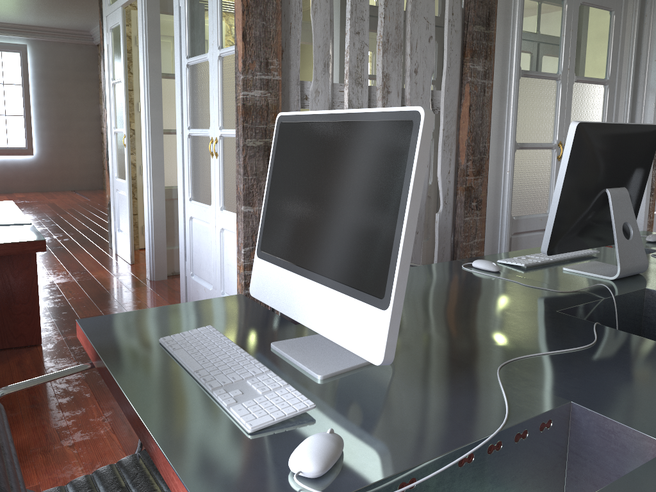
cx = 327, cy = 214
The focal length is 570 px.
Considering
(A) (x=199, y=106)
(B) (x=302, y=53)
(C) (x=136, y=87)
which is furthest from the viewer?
(B) (x=302, y=53)

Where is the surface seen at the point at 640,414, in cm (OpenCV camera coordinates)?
(50, 32, 91)

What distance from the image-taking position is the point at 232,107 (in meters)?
3.02

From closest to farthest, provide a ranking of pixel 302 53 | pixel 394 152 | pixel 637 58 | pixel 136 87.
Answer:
pixel 394 152 → pixel 637 58 → pixel 136 87 → pixel 302 53

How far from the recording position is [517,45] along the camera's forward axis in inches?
120

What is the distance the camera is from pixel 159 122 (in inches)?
171

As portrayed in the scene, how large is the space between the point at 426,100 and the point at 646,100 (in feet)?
6.12

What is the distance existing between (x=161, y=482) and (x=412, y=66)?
217cm

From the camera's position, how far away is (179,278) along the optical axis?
4541 millimetres

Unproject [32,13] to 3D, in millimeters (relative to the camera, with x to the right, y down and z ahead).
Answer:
(-4748, -3220, 9110)

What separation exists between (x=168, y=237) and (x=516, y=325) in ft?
12.2

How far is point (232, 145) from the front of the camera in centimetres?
305

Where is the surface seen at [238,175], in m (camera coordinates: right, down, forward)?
(-0.37, -0.16, 2.32)

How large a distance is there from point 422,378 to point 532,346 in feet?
1.01

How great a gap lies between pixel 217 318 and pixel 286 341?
24cm

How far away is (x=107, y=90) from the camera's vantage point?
5230 millimetres

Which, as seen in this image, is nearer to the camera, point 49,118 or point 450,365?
point 450,365

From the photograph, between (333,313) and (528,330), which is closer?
(333,313)

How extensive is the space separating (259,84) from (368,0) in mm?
704

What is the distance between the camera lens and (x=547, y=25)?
3.30 metres

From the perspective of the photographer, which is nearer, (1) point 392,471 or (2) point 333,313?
(1) point 392,471

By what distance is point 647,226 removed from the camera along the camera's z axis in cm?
396

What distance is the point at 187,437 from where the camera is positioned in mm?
824
